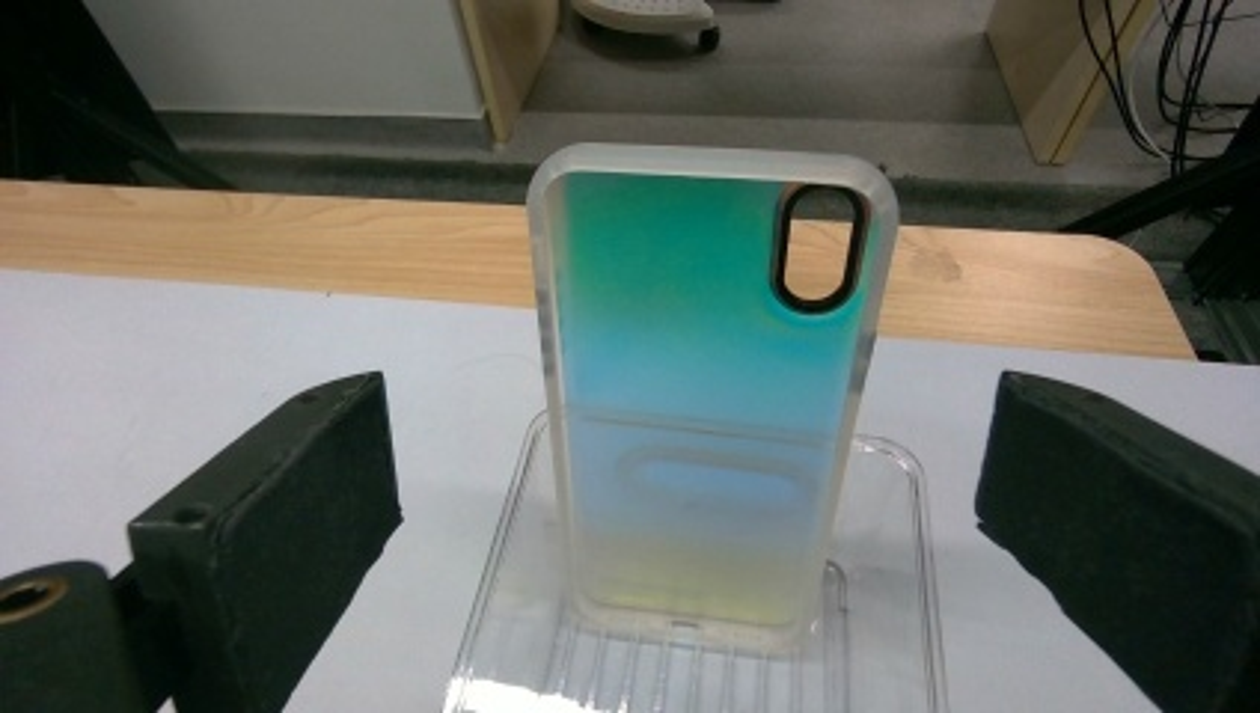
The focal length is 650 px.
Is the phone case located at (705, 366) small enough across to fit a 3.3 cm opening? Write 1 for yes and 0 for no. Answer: 0
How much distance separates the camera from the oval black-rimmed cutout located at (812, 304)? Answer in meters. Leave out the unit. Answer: 0.141
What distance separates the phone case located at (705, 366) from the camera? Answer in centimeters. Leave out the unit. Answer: 15.3
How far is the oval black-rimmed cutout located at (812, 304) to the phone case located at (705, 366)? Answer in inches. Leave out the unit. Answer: 1.1
